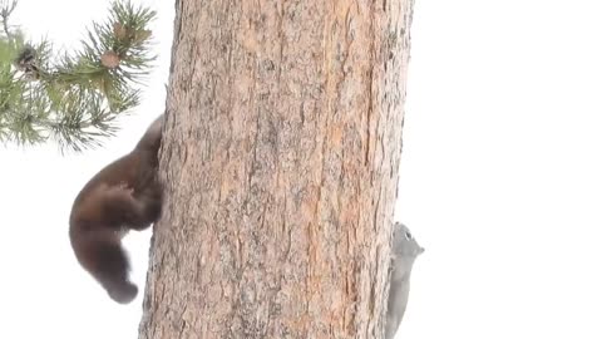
The distance from the surface at 176,93 to the surface at 306,139 is 0.3 metres.
The brown furred animal appears at a camera distance of 2.8 metres.
distance from the surface at 205,116 to the brown furred animal @ 117,214 is roughly 0.3 metres
The camera sees the surface at 306,139 at a depth of 2.7 metres.
The camera is separated from the surface at 205,116 by 2.7 metres.
The surface at 215,162 lies at roughly 2.7 metres from the camera.
The surface at 176,93 lies at roughly 2.8 metres from the camera.
